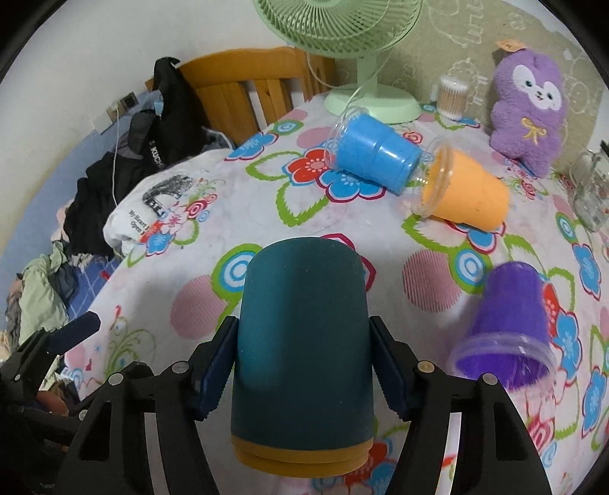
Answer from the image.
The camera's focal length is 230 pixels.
Operator: What's the range from the camera to the surface at (x=455, y=192)? Answer in centimeters. Number only.
Robot: 14.8
Operator: From the camera, how far is the surface at (x=275, y=280)? Answer in centimeters. Number only.
Robot: 10.6
Operator: Please verify whether the lens is less than 40 cm from the surface at (x=362, y=197). (Y/N)
Robot: Y
Operator: Which one is farther, camera-wise: the surface at (x=404, y=370) or the surface at (x=235, y=85)?
Robot: surface at (x=235, y=85)
Operator: Tell me the distance between the camera and the surface at (x=345, y=102). Answer in centimeters. Number only.
Robot: 31.4
Operator: Determine whether the surface at (x=291, y=398) is positioned at a distance of less than 13 cm from the camera. (Y/N)
Robot: Y
Operator: What is the true 3D distance from the surface at (x=455, y=192) to the surface at (x=404, y=370)? Answer in centimeters. Number only.
Robot: 14.3
